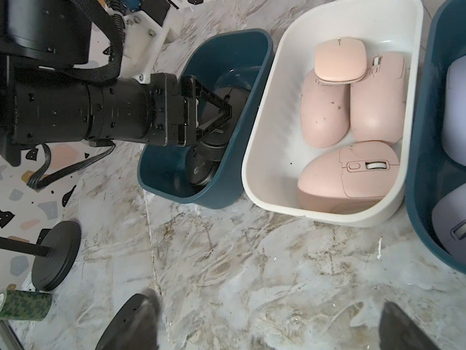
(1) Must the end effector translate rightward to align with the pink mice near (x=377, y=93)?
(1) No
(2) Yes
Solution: 2
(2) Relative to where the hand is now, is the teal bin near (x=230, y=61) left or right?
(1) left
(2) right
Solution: 1
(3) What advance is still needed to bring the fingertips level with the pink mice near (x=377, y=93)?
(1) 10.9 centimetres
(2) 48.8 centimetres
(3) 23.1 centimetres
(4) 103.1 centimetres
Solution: 3
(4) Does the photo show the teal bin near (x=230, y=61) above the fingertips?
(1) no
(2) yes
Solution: 2
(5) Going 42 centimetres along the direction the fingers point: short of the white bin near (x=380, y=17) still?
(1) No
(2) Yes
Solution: 1
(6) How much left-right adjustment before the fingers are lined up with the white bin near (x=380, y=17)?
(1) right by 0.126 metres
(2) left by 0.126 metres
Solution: 1
